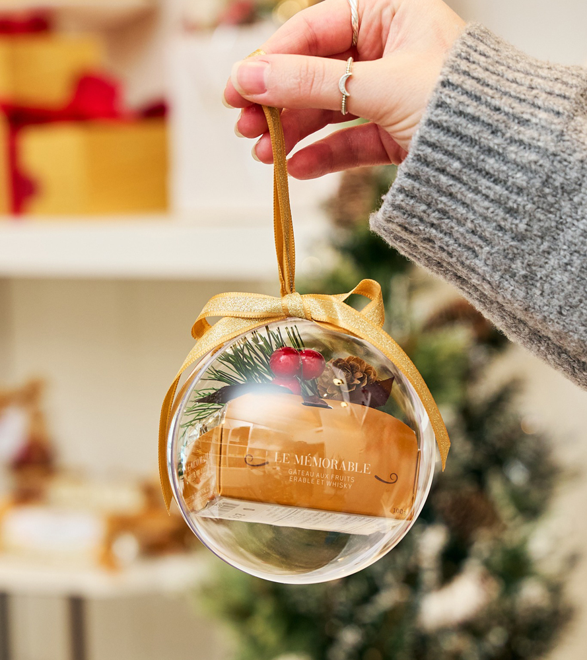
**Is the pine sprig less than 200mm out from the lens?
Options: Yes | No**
No

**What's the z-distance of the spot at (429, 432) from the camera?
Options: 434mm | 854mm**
434mm

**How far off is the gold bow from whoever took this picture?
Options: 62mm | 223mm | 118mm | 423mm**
423mm

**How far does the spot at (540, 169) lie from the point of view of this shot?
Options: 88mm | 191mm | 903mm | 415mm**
415mm

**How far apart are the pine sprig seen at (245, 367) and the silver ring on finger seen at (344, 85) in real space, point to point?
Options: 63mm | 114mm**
114mm

